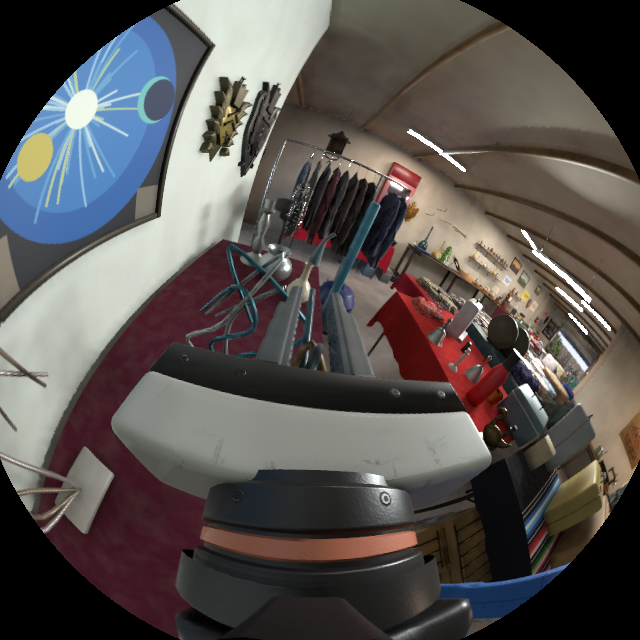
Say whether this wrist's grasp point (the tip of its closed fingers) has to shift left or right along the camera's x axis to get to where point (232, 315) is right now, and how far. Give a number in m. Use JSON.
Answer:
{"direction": "left", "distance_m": 0.136}

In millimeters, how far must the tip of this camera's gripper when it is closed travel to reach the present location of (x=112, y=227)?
528

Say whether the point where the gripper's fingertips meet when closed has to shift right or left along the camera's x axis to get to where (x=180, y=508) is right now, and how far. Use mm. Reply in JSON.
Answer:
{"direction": "left", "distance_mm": 245}

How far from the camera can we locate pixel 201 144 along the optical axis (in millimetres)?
490

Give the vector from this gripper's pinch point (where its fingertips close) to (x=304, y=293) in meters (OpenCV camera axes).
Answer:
(-0.056, -0.084, 0.608)

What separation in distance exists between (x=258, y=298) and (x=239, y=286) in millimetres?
45

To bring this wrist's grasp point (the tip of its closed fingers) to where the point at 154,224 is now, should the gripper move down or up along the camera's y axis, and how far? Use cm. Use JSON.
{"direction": "up", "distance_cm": 28.4}

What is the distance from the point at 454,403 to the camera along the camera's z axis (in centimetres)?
7.3

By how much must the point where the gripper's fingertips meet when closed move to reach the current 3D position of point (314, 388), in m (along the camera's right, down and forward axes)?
(0.003, 0.043, -0.137)

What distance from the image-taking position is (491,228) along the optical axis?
154.38 inches

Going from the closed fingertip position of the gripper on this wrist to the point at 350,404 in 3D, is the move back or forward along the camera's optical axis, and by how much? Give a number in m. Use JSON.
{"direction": "back", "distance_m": 0.141}

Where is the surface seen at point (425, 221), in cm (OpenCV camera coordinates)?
(239.2, -223.3, 399.7)

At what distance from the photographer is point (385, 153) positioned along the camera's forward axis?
313.8cm

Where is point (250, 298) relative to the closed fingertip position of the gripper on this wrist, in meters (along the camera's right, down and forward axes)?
(-0.104, -0.015, 0.109)

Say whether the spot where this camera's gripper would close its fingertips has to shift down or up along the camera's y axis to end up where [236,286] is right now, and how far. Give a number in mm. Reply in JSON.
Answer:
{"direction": "up", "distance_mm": 34}

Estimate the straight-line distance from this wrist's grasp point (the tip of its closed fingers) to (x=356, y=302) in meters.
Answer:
2.60

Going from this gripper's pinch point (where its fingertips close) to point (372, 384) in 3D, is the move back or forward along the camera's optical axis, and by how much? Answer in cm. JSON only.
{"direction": "back", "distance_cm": 12.9}

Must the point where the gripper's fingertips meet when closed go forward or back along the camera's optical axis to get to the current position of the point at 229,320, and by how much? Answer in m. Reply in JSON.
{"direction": "forward", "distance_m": 0.148}

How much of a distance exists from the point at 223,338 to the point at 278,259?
187 millimetres
